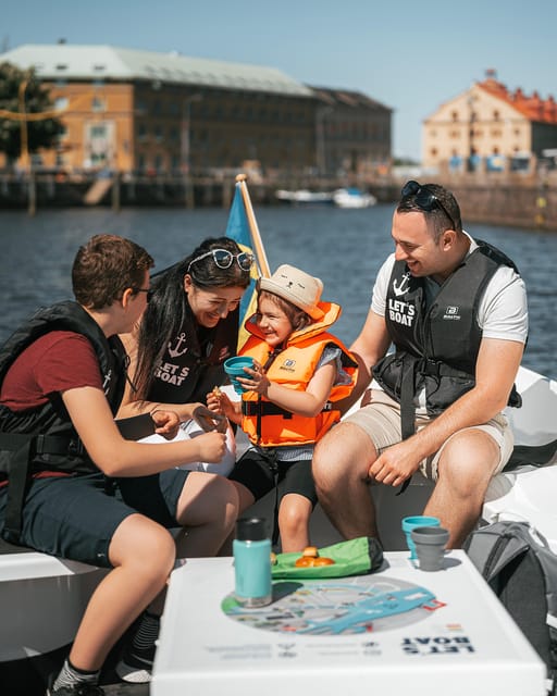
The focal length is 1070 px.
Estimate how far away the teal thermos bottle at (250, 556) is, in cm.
218.4
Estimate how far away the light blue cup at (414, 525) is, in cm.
254.3
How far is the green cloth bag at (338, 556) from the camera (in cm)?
238.3
